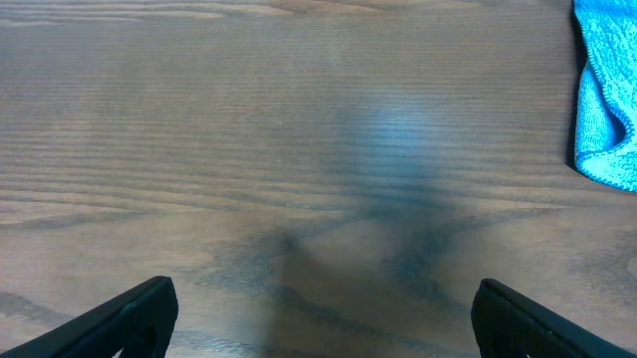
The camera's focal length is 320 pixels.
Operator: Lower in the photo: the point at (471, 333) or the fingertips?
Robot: The point at (471, 333)
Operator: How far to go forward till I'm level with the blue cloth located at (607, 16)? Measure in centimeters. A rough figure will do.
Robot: 20 cm
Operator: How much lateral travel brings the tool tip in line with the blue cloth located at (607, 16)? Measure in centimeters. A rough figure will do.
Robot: Right by 22 cm
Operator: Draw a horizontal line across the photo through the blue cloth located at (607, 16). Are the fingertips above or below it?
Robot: Below
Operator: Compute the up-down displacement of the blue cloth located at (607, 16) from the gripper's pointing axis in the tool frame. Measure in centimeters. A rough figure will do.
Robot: Up by 8 cm
